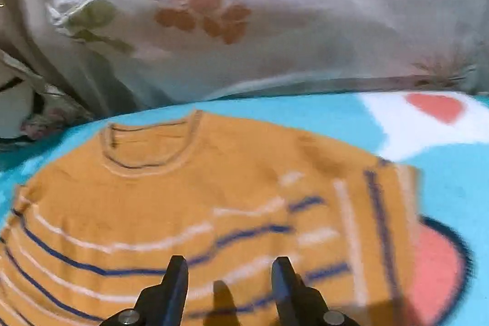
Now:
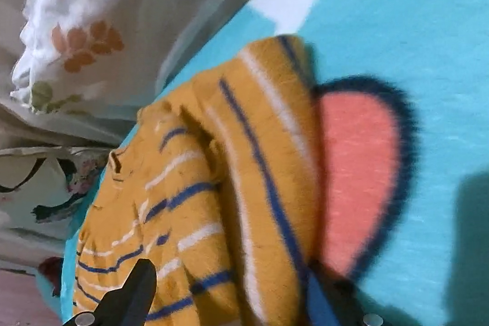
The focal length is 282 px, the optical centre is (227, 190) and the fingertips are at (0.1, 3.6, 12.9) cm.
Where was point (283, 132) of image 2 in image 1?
[410, 247]
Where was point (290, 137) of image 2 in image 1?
[413, 252]
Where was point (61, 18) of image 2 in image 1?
out of view
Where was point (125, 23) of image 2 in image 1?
[262, 29]
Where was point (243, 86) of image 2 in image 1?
[391, 193]
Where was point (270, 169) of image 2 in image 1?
[396, 273]
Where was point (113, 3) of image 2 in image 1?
[278, 8]
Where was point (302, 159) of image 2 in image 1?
[411, 268]
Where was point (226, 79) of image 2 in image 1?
[375, 176]
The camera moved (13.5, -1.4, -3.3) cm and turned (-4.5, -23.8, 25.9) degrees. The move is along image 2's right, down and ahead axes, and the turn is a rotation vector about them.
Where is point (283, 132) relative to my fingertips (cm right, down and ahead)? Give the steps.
Match in image 1: (410, 247)
Lens distortion: too large to triangulate
Estimated depth ≈ 11.9 cm
Right of the camera = (x - centre x) × depth / focal length = (283 - 227) × 11.9 / 282 = 2.4 cm
Down from the camera = (y - centre y) × depth / focal length = (132 - 190) × 11.9 / 282 = -2.4 cm
From the fingertips = (right, down, depth) - fingertips = (2.4, -2.4, 11.9) - (0.1, 3.6, 12.9) = (2.3, -6.0, -1.0) cm
Would closing now pinch that exact spot? no
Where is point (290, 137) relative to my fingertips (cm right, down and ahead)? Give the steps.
Match in image 1: (413, 252)
Lens distortion: too large to triangulate
Estimated depth ≈ 11.7 cm
Right of the camera = (x - centre x) × depth / focal length = (290 - 227) × 11.7 / 282 = 2.6 cm
Down from the camera = (y - centre y) × depth / focal length = (137 - 190) × 11.7 / 282 = -2.2 cm
From the fingertips = (right, down, depth) - fingertips = (2.6, -2.2, 11.7) - (0.1, 3.6, 12.9) = (2.5, -5.8, -1.2) cm
Would closing now pinch that exact spot? no
